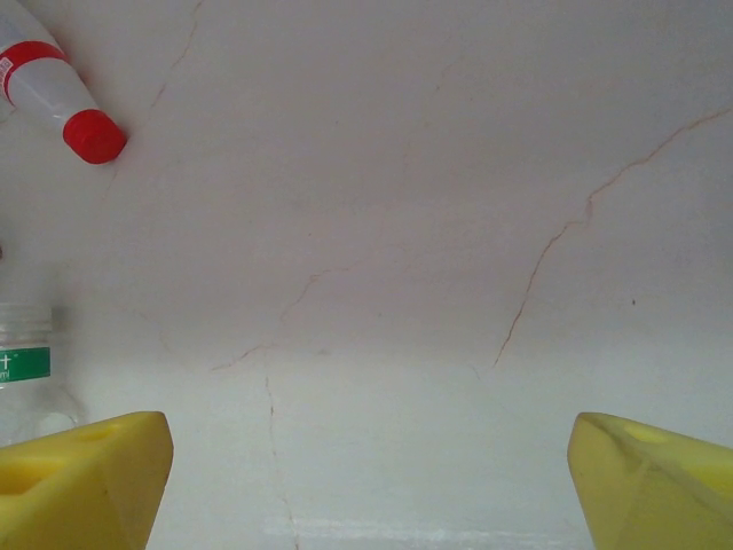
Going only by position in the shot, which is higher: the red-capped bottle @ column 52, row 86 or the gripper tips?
The red-capped bottle @ column 52, row 86 is higher in the shot.

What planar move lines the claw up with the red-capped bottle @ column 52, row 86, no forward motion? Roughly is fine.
The alignment correction needed for the red-capped bottle @ column 52, row 86 in the gripper's own frame is 0.20 meters to the left and 0.05 meters up.

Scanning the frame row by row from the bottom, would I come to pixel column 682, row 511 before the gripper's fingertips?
Yes.

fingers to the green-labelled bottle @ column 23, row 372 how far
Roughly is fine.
The distance from the fingertips to the green-labelled bottle @ column 23, row 372 is 0.27 meters.

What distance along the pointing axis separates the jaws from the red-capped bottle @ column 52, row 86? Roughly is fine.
For the fingertips to be even with the red-capped bottle @ column 52, row 86, the arm must advance 0.23 meters.

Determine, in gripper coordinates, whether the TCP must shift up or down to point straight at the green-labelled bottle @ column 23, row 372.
In the gripper frame, pointing straight at the green-labelled bottle @ column 23, row 372 requires the gripper to move down.

